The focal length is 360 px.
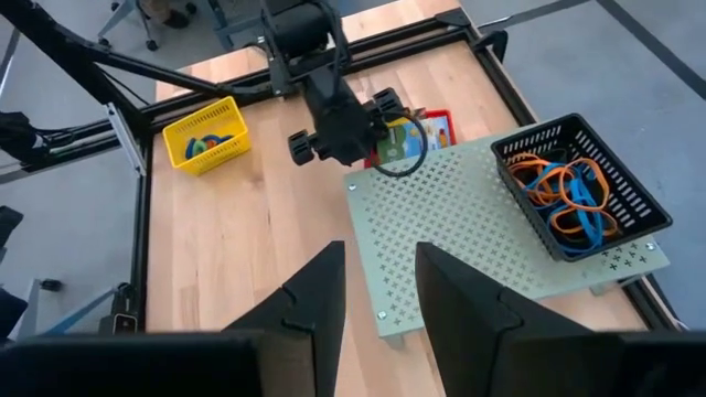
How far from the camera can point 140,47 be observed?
2419 mm

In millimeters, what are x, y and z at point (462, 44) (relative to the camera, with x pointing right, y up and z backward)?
(237, 325, -761)

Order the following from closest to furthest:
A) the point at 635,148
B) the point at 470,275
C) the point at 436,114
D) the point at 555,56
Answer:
the point at 470,275, the point at 436,114, the point at 635,148, the point at 555,56

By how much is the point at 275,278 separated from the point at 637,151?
1.68 metres

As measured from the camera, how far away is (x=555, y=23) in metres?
1.96

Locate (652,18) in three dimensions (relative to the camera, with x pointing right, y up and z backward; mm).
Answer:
(1577, 936, -1864)

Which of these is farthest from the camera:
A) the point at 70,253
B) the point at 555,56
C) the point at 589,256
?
the point at 555,56

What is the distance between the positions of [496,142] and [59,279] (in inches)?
76.02

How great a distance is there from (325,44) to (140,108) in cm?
56.7

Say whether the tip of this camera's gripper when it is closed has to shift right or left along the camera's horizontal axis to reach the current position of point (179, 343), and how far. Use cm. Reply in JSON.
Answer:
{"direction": "left", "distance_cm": 2.7}

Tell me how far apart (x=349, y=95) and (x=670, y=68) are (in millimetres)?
2064

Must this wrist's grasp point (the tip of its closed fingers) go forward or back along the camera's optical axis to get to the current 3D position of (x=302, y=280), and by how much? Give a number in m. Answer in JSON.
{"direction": "back", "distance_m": 0.032}

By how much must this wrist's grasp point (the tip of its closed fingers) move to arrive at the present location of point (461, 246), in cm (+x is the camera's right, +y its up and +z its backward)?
(11.9, -4.0, -31.3)

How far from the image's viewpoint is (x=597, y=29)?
1889 millimetres

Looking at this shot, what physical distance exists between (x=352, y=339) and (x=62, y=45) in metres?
0.66

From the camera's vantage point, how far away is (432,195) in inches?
18.06

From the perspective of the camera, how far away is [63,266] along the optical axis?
5.305 feet

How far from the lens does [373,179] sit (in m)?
0.48

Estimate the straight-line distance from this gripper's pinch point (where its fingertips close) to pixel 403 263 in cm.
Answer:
32.3

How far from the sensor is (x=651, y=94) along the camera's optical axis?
165.0cm

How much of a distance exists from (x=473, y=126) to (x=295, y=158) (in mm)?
343

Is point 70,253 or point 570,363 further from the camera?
point 70,253

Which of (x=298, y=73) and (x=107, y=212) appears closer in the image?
(x=298, y=73)

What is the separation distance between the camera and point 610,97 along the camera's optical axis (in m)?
1.68

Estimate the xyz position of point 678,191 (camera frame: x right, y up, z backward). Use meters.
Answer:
(1.307, 0.022, -1.418)

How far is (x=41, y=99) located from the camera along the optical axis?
2226 millimetres
